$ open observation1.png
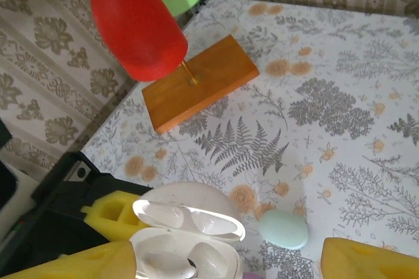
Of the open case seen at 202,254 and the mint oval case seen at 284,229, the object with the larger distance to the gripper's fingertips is the mint oval case.
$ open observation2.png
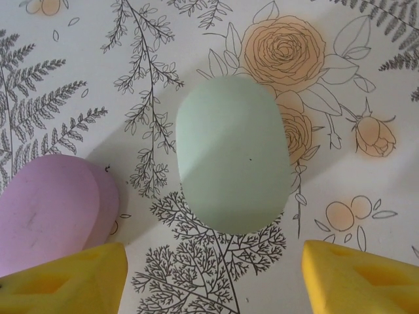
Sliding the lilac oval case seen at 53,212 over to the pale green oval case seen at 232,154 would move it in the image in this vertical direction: up.
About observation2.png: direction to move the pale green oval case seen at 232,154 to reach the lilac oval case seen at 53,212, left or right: left
